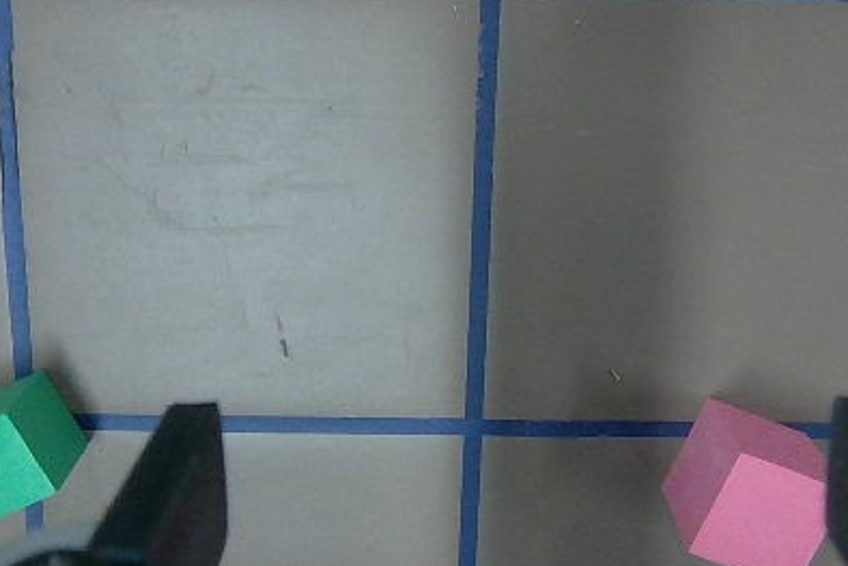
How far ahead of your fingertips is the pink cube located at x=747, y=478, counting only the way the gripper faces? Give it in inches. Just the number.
11.8
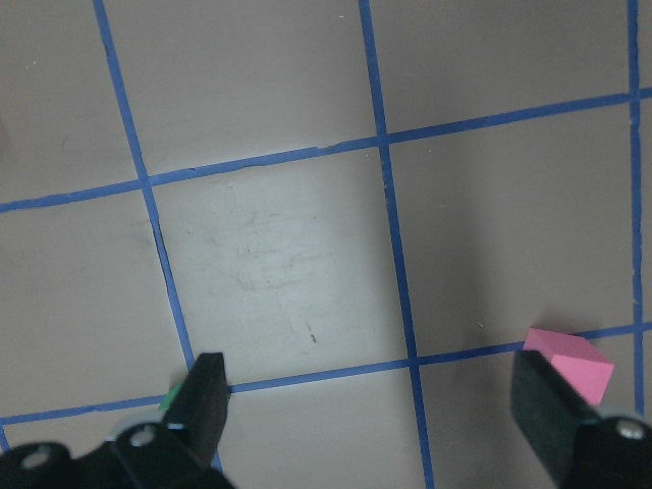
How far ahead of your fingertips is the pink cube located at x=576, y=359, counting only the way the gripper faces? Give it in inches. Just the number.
10.6
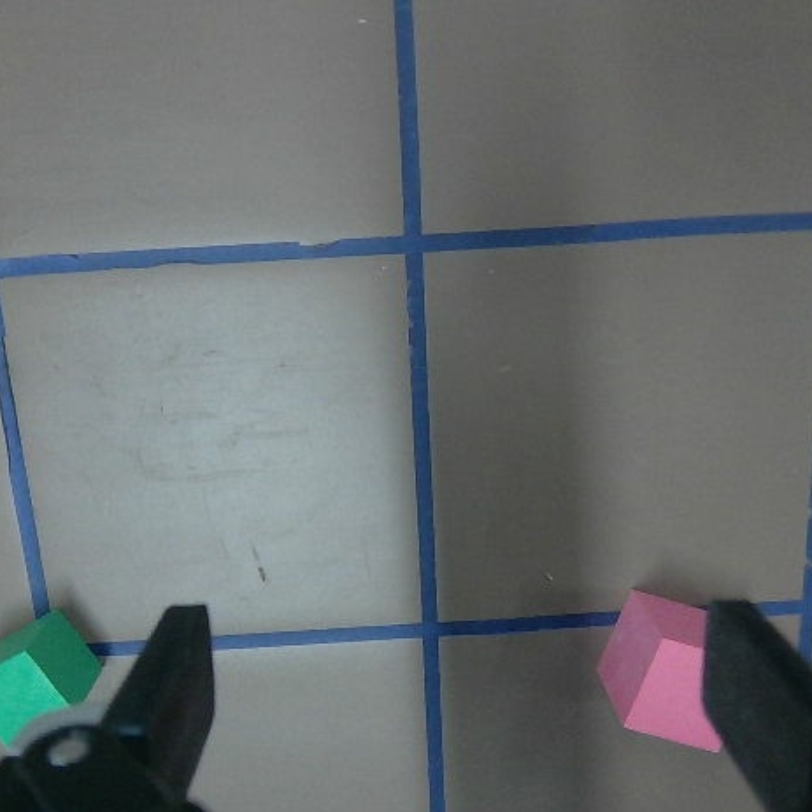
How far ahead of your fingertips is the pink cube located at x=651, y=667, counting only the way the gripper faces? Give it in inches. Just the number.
10.7
